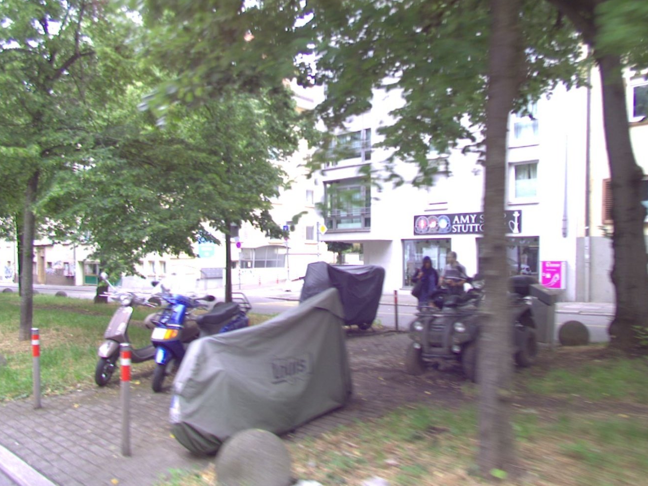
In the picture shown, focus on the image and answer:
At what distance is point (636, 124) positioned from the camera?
6.59 m

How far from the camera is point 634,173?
640 cm

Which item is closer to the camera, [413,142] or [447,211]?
[413,142]

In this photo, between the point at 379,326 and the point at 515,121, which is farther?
the point at 379,326

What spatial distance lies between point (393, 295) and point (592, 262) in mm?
9594

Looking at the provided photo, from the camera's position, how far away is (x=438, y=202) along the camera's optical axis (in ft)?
65.8

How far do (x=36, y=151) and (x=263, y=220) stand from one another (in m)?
5.37

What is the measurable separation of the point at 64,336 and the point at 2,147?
11.6 feet

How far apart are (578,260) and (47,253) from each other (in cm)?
4715

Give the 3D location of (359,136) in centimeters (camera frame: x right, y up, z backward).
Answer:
(26, 75, -360)

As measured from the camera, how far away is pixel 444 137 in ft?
15.7

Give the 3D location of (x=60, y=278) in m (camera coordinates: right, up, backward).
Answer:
(-24.39, -3.22, -45.86)

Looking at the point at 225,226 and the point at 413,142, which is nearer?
the point at 413,142

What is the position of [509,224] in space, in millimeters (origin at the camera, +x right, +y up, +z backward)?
(1147, 109, -3056)

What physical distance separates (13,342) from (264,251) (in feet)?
96.0

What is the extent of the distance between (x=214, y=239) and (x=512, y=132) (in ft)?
38.1

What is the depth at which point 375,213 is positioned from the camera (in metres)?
20.7

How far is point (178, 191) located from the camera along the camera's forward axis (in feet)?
28.7

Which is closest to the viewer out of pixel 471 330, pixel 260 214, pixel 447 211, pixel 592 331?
pixel 471 330

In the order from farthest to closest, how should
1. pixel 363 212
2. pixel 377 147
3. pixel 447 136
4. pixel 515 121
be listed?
pixel 363 212 → pixel 447 136 → pixel 377 147 → pixel 515 121

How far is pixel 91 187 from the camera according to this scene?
27.0ft

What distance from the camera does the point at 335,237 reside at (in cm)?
2213

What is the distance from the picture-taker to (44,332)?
9.89m
